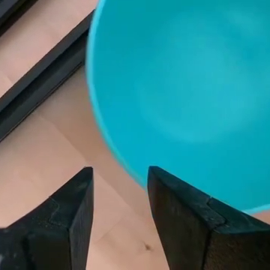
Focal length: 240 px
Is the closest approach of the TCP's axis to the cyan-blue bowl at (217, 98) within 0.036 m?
no
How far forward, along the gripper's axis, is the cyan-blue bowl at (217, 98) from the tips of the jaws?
0.083 m
